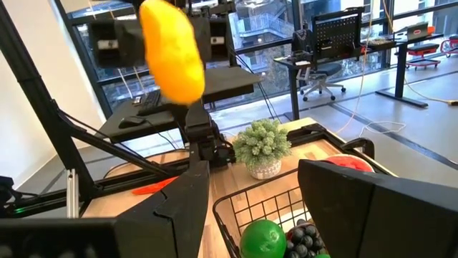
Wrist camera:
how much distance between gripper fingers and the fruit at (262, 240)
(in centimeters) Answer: 26 centimeters
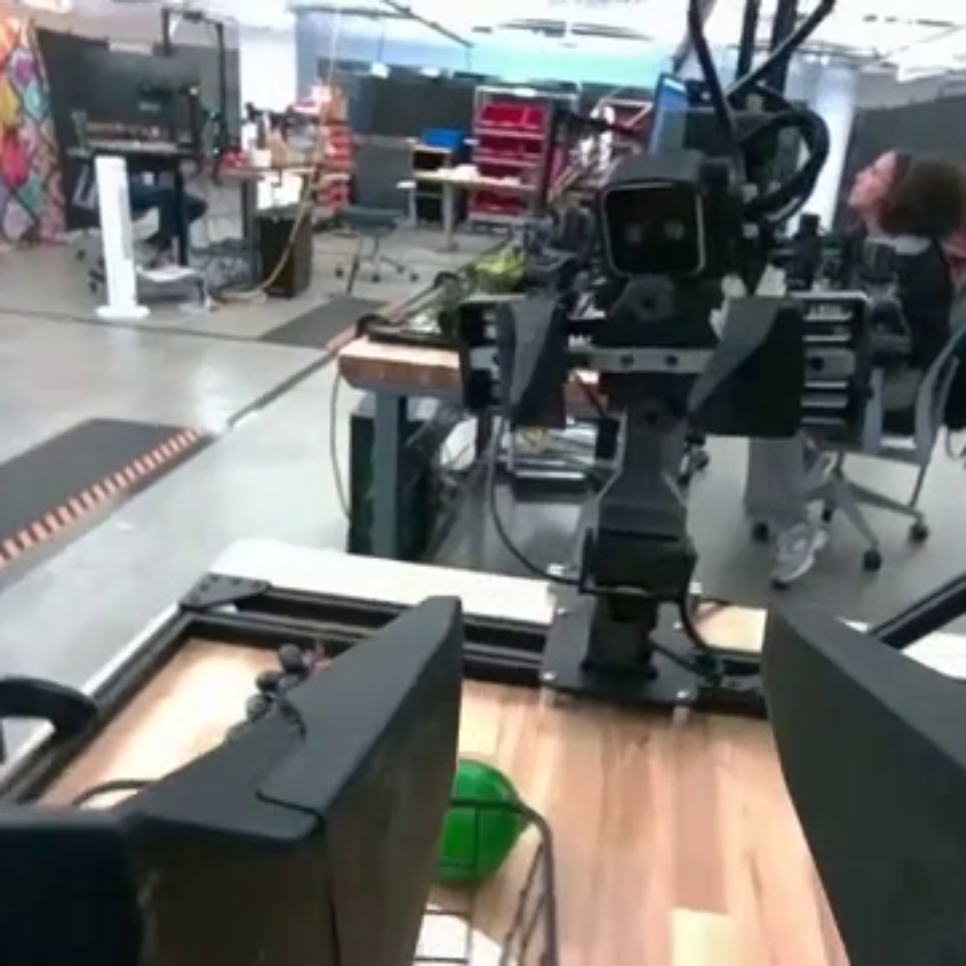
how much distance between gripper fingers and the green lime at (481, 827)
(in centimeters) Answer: 44 centimeters
